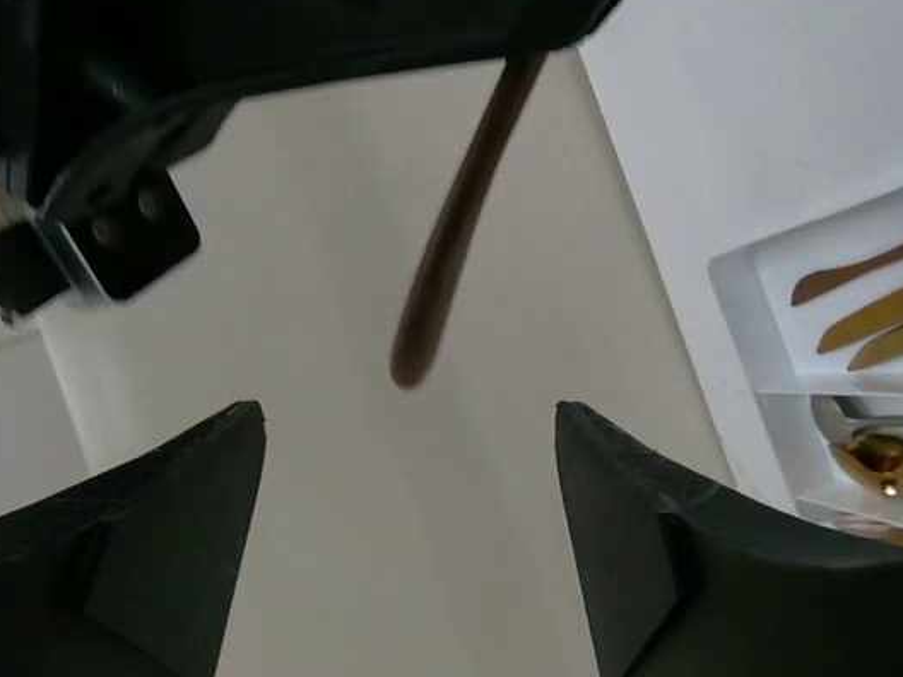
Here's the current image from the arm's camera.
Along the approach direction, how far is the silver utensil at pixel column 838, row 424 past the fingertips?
0.146 meters
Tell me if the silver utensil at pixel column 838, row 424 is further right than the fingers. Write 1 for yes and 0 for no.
1
